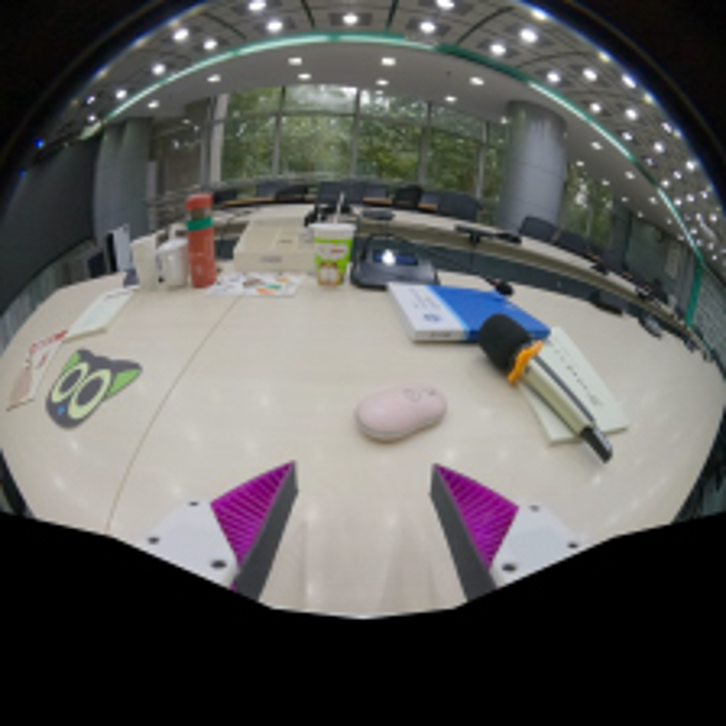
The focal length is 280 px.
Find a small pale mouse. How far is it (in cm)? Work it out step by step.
Location: (400, 413)
Opposite edges: (395, 390), (409, 433)
Size in pixels = √((409 - 395)² + (433 - 390)²) = 45 px
Real size ≈ 4.6 cm
Depth = focal length × real size / size in pixels = 280 × 4.6 / 45 = 28.6 cm
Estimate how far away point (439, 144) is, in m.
3.884
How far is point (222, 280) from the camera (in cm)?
60.3
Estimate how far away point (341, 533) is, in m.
0.196
